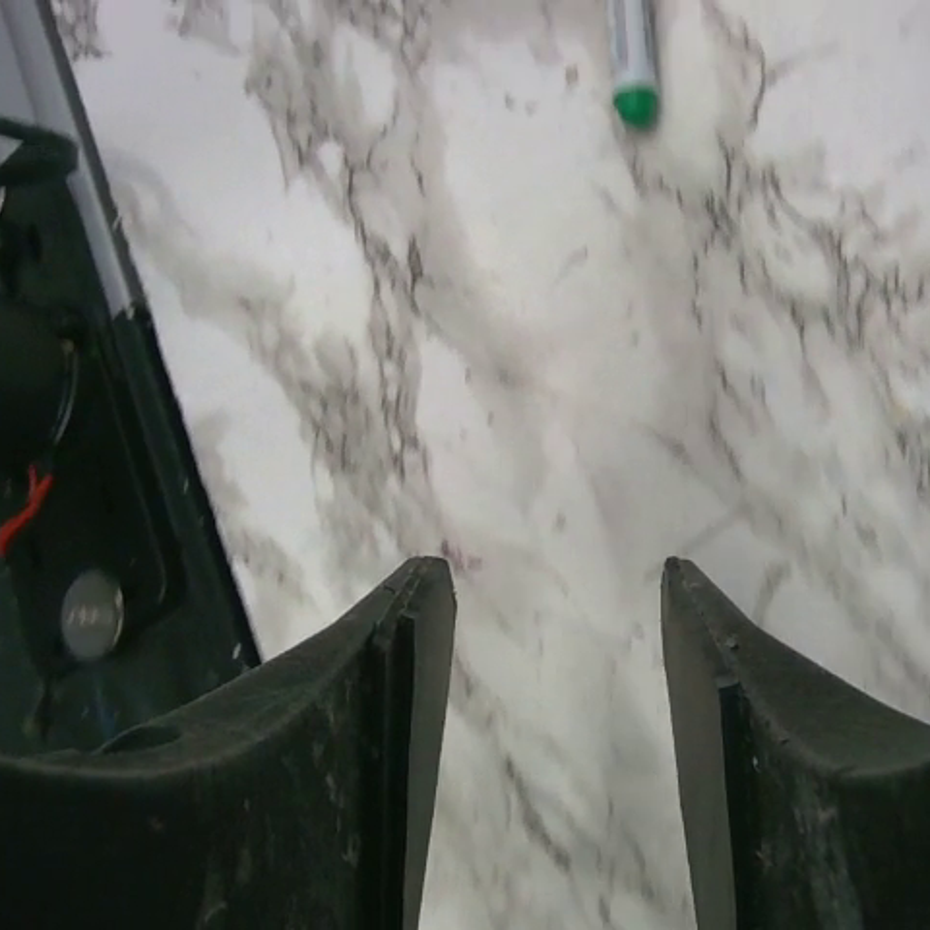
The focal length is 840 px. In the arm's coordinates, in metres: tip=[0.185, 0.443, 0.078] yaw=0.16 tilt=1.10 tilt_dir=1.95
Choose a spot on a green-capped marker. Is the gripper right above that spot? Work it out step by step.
Green-capped marker: at (628, 101)
Spot straight below the gripper: (666, 588)
Error right in the image ≈ 0.000 m
Error up in the image ≈ 0.123 m
Image right, in the arm's axes = (cos(yaw), sin(yaw)) = (cos(0.16), sin(0.16)) = (0.987, 0.159)
Image up, in the arm's axes = (-sin(yaw), cos(yaw)) = (-0.159, 0.987)
Move = error right · image right + error up · image up = 0.000 · (0.987, 0.159) + 0.123 · (-0.159, 0.987) = (-0.020, 0.121) m
Target = tip + move = (0.185, 0.443) + (-0.020, 0.121) = (0.165, 0.564) m
Distance to move = √((-0.020)² + 0.121²) = 0.123 m
Lined up (within 0.02 m)? 0.123 ≥ 0.02, so no
